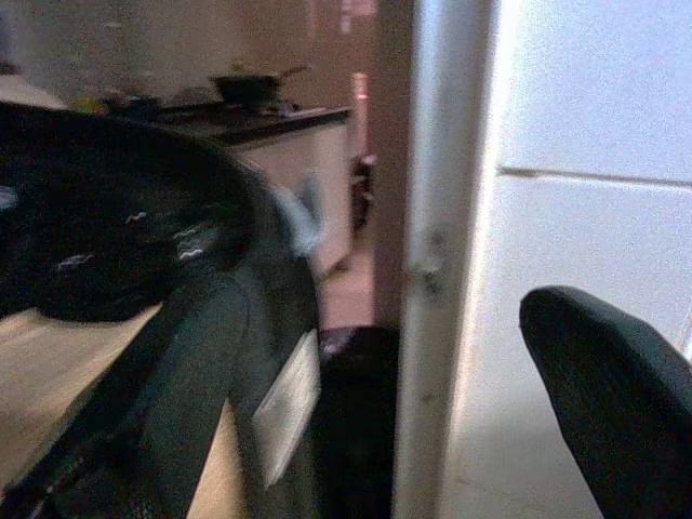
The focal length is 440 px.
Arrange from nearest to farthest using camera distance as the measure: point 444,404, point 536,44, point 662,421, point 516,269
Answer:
point 662,421 < point 536,44 < point 516,269 < point 444,404

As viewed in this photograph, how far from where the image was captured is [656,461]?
0.06 metres

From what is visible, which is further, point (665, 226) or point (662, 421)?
point (665, 226)

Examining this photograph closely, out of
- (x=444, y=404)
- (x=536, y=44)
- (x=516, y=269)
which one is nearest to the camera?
(x=536, y=44)

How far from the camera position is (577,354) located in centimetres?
8.1

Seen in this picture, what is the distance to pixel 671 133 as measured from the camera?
235 mm

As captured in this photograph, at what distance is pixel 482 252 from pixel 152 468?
0.27m

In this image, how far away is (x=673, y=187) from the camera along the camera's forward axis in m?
0.24

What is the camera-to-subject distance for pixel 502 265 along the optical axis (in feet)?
0.99

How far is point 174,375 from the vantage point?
0.07m

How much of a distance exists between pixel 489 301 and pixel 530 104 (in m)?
0.14

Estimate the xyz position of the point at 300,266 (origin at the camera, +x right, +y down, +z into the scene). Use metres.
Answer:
(-0.029, 0.004, 0.249)

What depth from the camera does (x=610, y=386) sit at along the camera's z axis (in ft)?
0.23

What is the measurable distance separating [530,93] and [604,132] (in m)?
0.05

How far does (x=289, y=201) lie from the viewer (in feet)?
0.88

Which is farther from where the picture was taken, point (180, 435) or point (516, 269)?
point (516, 269)

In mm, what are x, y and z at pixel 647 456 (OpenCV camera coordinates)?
(43, 29, 64)

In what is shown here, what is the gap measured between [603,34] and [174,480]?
0.28m

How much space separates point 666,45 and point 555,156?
72 millimetres

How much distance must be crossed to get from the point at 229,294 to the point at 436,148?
21.8cm

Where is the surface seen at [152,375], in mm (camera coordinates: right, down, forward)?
(-29, 17, 63)

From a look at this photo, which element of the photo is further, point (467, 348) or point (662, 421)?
point (467, 348)

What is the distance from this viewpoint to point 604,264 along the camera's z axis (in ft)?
0.90
